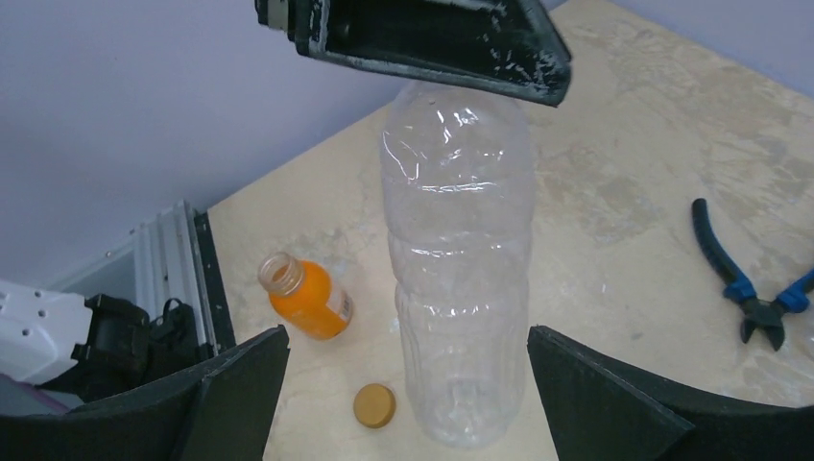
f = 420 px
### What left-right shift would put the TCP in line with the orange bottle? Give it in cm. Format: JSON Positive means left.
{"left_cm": 9.7}

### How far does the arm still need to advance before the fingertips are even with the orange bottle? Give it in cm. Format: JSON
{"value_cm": 17.5}

